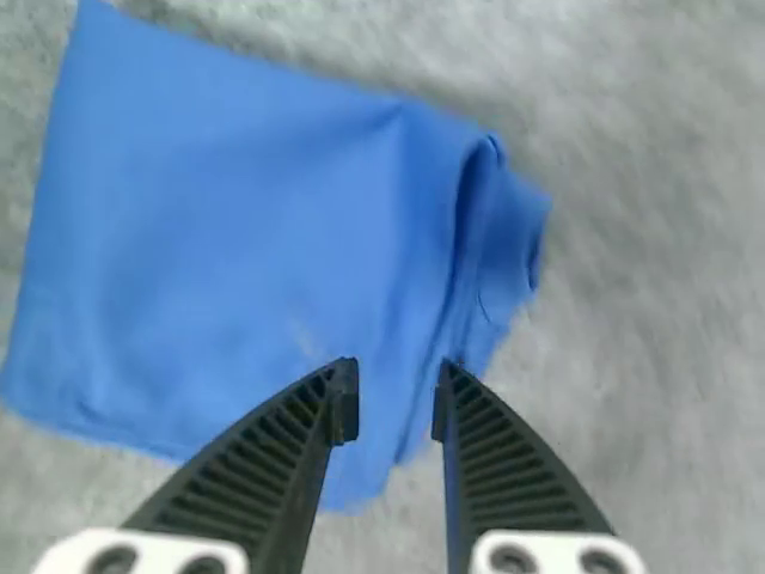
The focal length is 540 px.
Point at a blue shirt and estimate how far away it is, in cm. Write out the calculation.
Location: (240, 239)
Edge pixels: (35, 203), (498, 340)
Size in pixels = sqrt((498 - 35)^2 + (340 - 203)^2) = 483 px
Physical size: about 17.9 cm
Distance from the camera = focal length * physical size / size in pixels = 540 * 17.9 / 483 = 20.0 cm
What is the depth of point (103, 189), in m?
0.19
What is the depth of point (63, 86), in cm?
18.3
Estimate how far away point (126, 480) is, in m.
0.22
